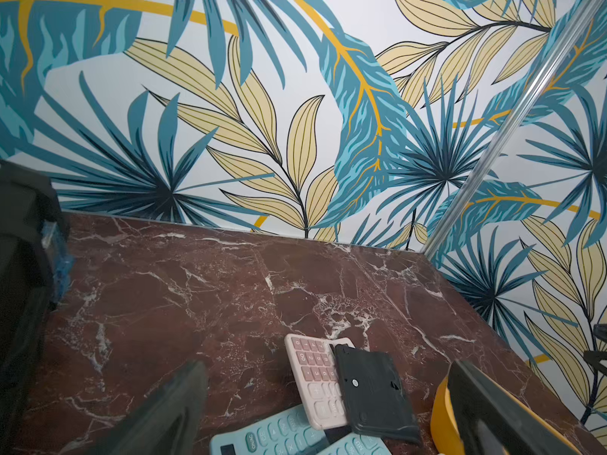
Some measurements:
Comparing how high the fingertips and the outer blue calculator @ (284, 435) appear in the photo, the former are higher.
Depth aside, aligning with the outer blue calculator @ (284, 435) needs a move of 4.9cm to the left and 26.0cm down.
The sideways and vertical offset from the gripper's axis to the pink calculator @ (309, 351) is 2.4cm to the left and 23.9cm down.
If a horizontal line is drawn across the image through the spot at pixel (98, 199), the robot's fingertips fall below it.
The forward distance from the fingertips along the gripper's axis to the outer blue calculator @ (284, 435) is 10.5cm.
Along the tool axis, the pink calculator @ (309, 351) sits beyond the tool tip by 19.8cm.
